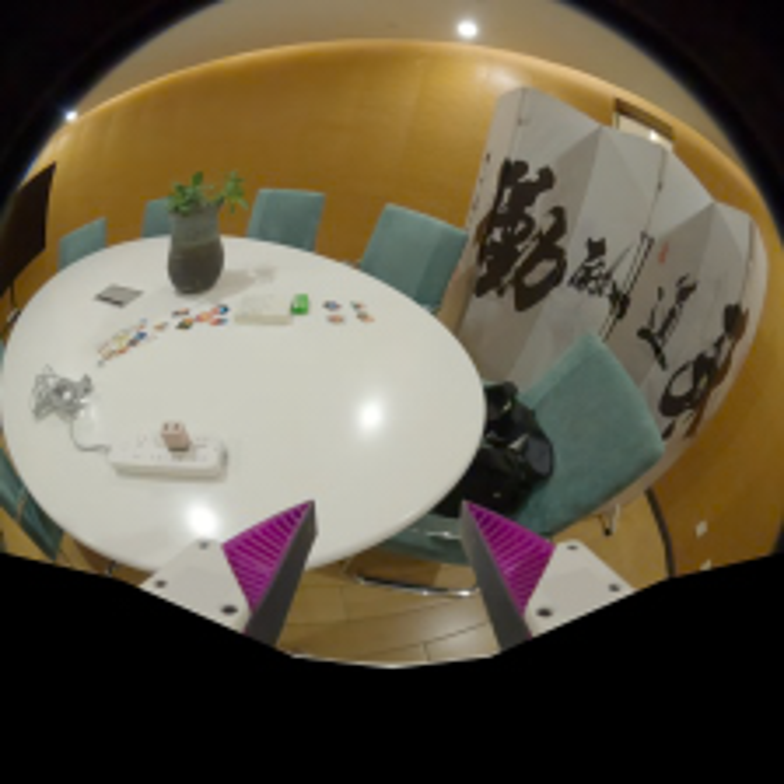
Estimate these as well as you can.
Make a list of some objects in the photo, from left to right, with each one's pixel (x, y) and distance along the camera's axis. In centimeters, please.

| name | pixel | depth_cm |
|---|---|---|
| white power strip | [148, 453] | 36.4 |
| green plant | [190, 197] | 56.6 |
| dark gray vase | [197, 250] | 68.8 |
| teal chair | [288, 218] | 149.8 |
| green box | [299, 306] | 79.3 |
| teal chair | [418, 253] | 130.3 |
| black backpack | [516, 453] | 68.4 |
| teal chair | [603, 435] | 57.6 |

